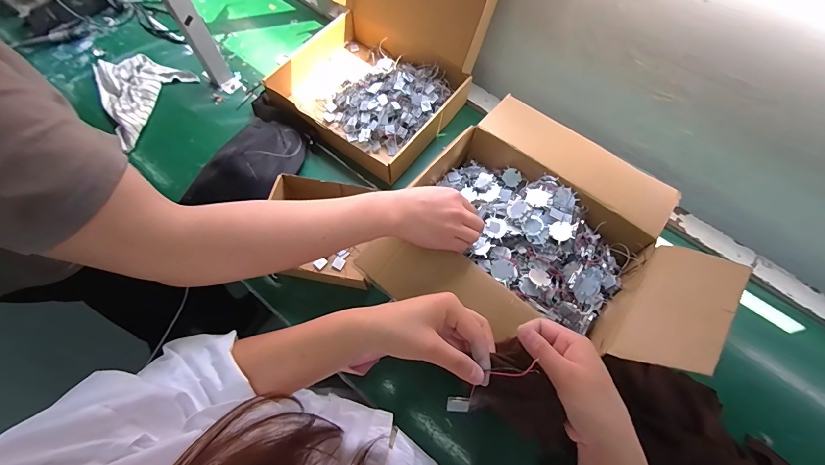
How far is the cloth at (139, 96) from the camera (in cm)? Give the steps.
Opposite edges: (196, 74), (122, 148)
Actual size ≈ 23.5 cm
Size in the image = √((196 - 122)² + (148 - 74)²) = 105 px
Focal length ≈ 360 px
Depth = focal length · actual size / size in the image = 360 · 23.5 / 105 = 80.6 cm
